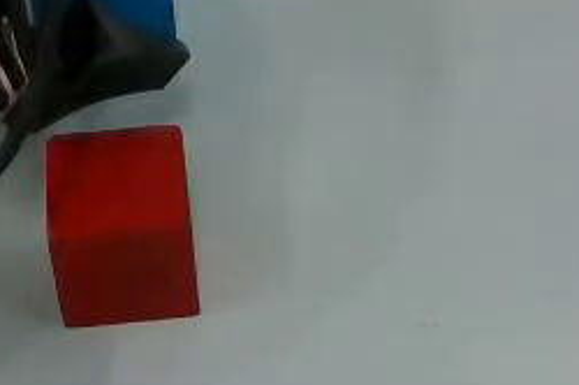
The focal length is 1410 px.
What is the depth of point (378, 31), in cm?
59.3
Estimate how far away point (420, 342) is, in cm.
48.6
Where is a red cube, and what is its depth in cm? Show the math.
Location: (116, 184)
Edges: (110, 133), (129, 320)
Size in pixels = √((129 − 110)² + (320 − 133)²) = 188 px
Real size ≈ 6.5 cm
Depth = focal length × real size ÷ size in pixels = 1410 × 6.5 ÷ 188 = 48.8 cm
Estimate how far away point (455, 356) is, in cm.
48.1
